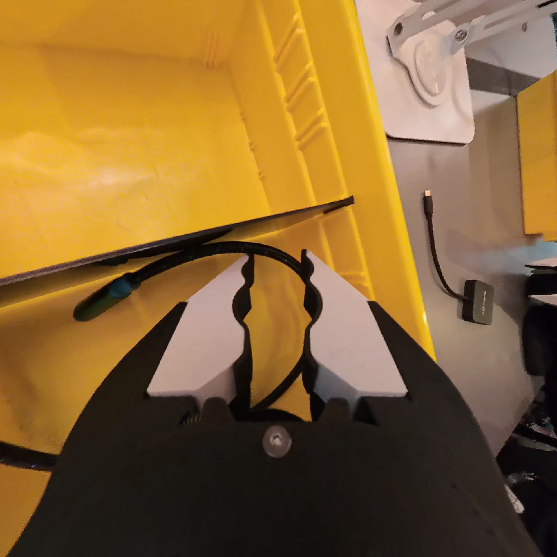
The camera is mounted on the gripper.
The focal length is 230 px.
Tell me the distance from the camera to the yellow bin located at <383, 180>. I need it in metres. Format: JSON Answer: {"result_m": 0.115}
the depth at the black divider located at <180, 238>, in metres? Format: JSON Answer: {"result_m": 0.085}
What distance separates the spot at <190, 116> from the camera, in metres? Format: JSON Answer: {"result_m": 0.165}
closest to cam between the spot at <354, 379> and the teal-collared plug located at <102, 297>? Format: JSON Answer: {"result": "spot at <354, 379>"}
depth from camera for the spot at <540, 233>
I need it in metres. Format: JSON Answer: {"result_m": 0.428}
Between the spot at <547, 23> and the spot at <70, 12>, which is further from where the shot was taken? Format: JSON Answer: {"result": "spot at <547, 23>"}
Is the spot at <36, 441> nearer to the point the photo was taken from than the spot at <193, 546>? Format: JSON Answer: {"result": false}
Please give distance of the teal-collared plug located at <102, 297> from the black divider located at <180, 238>. I need it in metres. Format: JSON Answer: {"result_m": 0.061}
